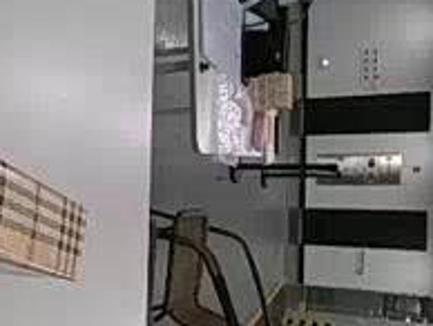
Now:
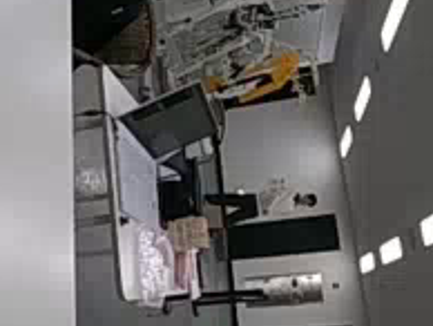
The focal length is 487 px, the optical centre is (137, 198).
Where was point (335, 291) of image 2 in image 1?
[415, 175]
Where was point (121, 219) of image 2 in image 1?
[201, 65]
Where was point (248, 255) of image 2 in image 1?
[325, 131]
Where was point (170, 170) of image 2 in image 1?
[258, 18]
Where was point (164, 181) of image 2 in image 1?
[249, 31]
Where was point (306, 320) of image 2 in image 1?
[378, 201]
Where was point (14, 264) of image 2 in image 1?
[87, 75]
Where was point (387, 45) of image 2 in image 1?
out of view
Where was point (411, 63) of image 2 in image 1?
out of view
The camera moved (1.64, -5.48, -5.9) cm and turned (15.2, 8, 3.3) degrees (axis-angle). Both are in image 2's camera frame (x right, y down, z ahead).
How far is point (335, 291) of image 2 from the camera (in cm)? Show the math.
Match in image 1: (415, 175)
Lens distortion: small
Corrected for the turn = (415, 175) rotated by (-15.2, -8, -3.3) degrees = (337, 290)
Parallax in x = 337 - 335 = 2 px, too small to triangulate
Depth by eye: about 809.2 cm
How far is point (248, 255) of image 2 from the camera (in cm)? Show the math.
Match in image 1: (325, 131)
Lens distortion: small
Corrected for the turn = (325, 131) rotated by (-15.2, -8, -3.3) degrees = (249, 253)
Parallax in y = 253 - 255 = -2 px, too small to triangulate
Depth by eye: about 829.5 cm
